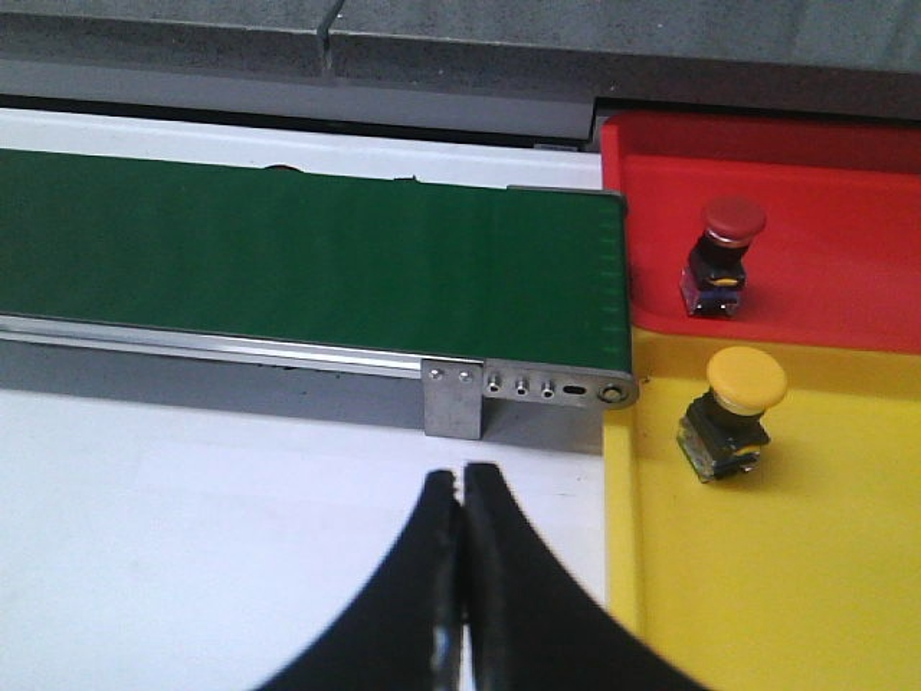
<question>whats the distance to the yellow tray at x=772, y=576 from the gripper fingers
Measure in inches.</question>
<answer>~11.9 inches.</answer>
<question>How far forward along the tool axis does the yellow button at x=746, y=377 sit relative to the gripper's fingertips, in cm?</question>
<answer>~22.1 centimeters.</answer>
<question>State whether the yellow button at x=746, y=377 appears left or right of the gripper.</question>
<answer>Right.</answer>
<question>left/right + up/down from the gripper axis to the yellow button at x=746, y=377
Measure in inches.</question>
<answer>Right 5.4 inches, down 2.9 inches.</answer>
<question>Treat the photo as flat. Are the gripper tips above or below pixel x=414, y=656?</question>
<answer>Above.</answer>
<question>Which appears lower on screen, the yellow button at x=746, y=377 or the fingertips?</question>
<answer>The fingertips.</answer>
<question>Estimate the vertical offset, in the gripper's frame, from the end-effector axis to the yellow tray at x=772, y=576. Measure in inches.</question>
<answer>Down 6.7 inches.</answer>
